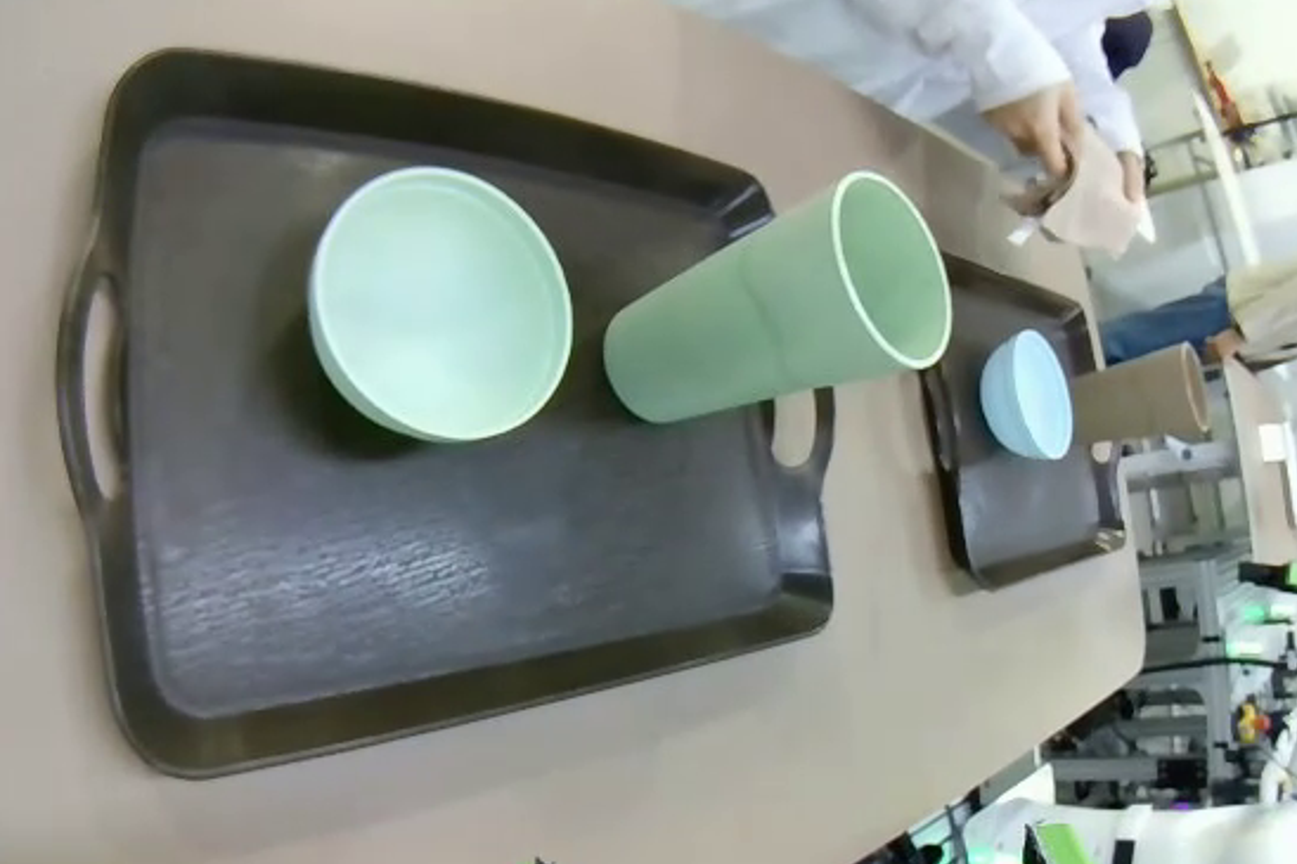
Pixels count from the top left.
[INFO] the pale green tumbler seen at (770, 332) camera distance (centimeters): 35.1
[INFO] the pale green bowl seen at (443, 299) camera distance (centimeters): 35.8
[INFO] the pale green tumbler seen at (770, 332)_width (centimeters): 7.5
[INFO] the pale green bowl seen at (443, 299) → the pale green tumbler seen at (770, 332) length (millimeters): 146
